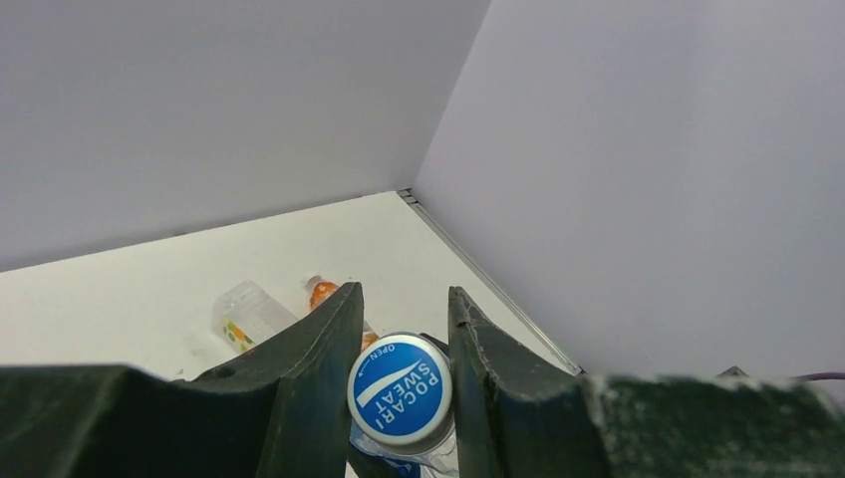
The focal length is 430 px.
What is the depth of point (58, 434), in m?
0.031
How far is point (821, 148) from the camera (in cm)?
62.8
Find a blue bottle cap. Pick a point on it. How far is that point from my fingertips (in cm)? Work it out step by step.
Where the fingertips would meet: at (405, 293), depth ≈ 14.9 cm
Blue bottle cap: at (400, 380), depth ≈ 11.3 cm
Ahead = object depth - fingertip depth = 11.3 - 14.9 = -3.6 cm
Right of the fingertips ≈ 0.0 cm
Down from the fingertips ≈ 1.9 cm
Distance = √(ahead² + right² + down²) = √((-3.6)² + 0.0² + 1.9²) = 4.1 cm
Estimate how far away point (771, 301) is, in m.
0.706
